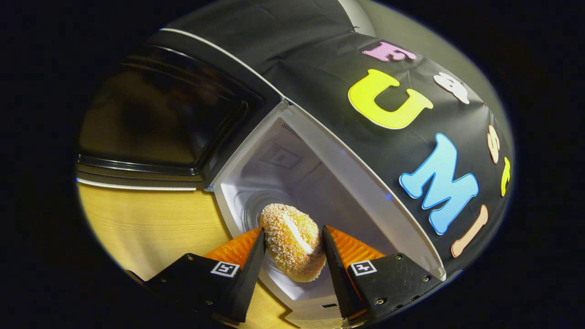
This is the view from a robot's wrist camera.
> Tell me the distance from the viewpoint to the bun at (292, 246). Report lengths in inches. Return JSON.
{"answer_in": 4.1}
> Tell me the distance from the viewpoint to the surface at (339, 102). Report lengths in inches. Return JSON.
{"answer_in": 19.9}
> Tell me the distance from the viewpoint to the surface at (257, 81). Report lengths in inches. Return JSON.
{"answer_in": 5.2}
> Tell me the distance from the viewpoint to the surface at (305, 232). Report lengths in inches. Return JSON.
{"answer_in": 4.6}
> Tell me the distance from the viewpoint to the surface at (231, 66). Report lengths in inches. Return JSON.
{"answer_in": 4.0}
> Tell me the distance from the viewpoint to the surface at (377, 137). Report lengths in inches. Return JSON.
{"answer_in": 16.9}
